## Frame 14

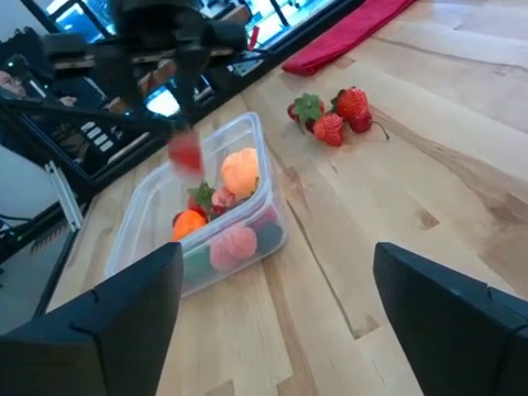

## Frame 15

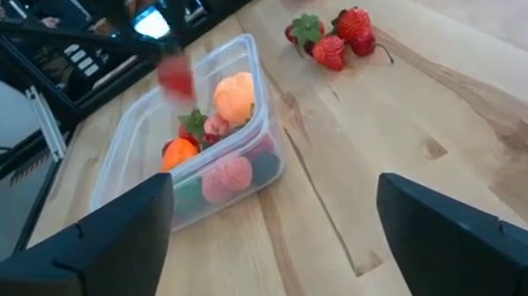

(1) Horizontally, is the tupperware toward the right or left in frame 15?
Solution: left
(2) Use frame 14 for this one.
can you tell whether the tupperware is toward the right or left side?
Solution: left
